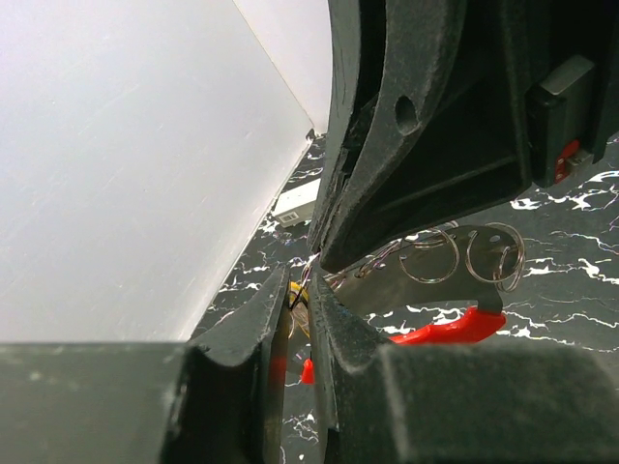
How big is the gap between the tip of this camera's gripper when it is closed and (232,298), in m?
0.47

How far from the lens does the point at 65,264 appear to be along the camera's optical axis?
0.51m

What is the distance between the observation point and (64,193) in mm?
513

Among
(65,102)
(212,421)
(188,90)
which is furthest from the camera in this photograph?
(188,90)

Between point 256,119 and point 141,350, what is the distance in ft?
2.53

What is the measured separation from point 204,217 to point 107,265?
179mm

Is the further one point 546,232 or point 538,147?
point 546,232

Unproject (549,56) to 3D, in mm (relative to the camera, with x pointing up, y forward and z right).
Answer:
(41, 87, 58)

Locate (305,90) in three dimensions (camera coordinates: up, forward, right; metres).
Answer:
(0.309, 0.810, 0.006)

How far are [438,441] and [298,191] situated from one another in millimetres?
618

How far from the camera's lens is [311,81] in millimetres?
782

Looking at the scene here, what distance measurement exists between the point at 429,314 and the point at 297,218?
0.997 ft

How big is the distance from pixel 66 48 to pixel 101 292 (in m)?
0.34

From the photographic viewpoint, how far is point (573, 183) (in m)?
0.39

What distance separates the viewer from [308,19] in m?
0.68

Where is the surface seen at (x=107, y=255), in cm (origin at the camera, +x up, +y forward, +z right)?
(-3.1, 55.0, -28.4)

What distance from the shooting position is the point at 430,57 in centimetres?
7.6

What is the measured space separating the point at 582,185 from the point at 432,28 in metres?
0.41

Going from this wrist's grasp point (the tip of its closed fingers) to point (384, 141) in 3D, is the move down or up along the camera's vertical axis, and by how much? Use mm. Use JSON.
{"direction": "up", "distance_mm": 44}

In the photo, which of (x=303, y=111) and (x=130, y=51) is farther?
(x=303, y=111)

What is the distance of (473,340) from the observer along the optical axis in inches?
6.87

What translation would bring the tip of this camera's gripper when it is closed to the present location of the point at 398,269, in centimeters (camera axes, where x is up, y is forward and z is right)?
(0.4, 1.5, 4.4)

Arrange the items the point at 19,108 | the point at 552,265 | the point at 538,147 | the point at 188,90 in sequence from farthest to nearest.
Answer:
1. the point at 188,90
2. the point at 19,108
3. the point at 552,265
4. the point at 538,147

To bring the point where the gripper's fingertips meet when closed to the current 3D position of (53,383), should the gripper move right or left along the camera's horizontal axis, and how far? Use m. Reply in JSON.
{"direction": "left", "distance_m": 0.019}

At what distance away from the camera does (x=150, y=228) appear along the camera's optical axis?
0.60 metres

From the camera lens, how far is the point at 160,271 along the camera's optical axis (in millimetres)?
604

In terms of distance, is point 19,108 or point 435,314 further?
point 19,108
